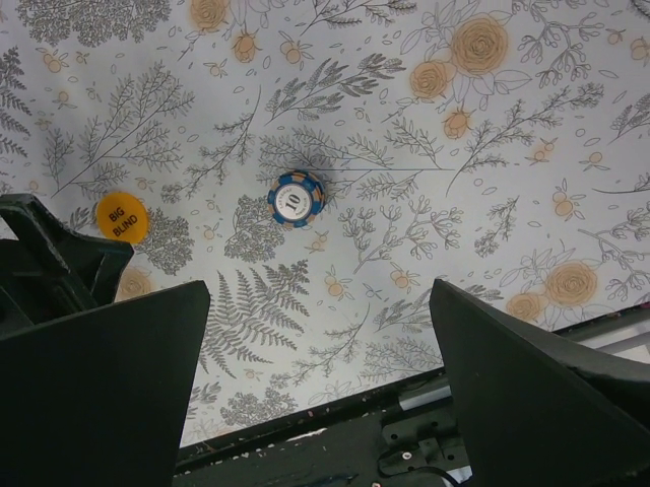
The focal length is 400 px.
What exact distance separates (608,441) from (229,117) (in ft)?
1.043

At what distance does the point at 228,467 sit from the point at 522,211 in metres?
0.386

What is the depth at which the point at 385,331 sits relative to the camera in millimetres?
357

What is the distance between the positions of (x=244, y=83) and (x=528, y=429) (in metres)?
0.304

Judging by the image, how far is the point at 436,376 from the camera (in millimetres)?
368

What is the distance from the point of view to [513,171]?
0.307 m

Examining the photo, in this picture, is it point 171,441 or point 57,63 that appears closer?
point 171,441

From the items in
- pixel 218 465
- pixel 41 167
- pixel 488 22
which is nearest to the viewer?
pixel 488 22

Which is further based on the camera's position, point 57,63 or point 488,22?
point 57,63

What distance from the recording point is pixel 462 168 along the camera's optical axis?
311 millimetres

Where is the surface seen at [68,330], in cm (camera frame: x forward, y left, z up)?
(8.2, 5.3, -1.8)

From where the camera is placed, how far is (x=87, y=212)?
1.189ft

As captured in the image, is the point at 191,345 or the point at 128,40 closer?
the point at 191,345

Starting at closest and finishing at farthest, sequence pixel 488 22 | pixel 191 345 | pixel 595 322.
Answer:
pixel 191 345 → pixel 488 22 → pixel 595 322

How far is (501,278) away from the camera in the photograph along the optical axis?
1.085ft

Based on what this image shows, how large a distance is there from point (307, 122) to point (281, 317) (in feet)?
0.569

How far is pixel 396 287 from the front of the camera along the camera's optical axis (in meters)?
0.345

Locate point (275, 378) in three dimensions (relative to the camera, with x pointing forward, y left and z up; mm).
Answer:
(386, 46, -130)

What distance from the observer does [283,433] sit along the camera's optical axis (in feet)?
1.327

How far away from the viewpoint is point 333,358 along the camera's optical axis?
1.218 feet

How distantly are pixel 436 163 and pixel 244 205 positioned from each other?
0.162m

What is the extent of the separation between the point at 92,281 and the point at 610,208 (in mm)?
394

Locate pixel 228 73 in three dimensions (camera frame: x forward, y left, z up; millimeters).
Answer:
(313, 75, 136)
